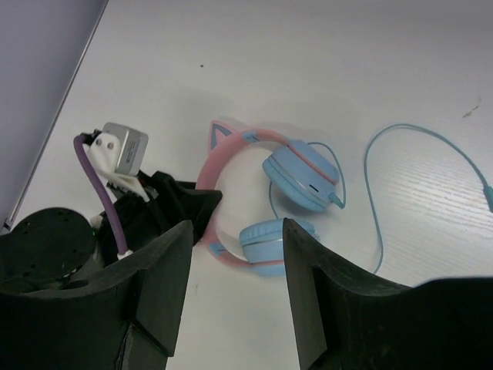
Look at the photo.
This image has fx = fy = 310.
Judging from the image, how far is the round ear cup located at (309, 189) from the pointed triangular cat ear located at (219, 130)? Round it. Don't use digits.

nineteen centimetres

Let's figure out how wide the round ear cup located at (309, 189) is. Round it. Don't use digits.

seven centimetres

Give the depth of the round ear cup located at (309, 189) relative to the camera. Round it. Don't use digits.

thirty centimetres

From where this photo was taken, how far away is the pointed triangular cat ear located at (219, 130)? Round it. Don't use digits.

forty-three centimetres

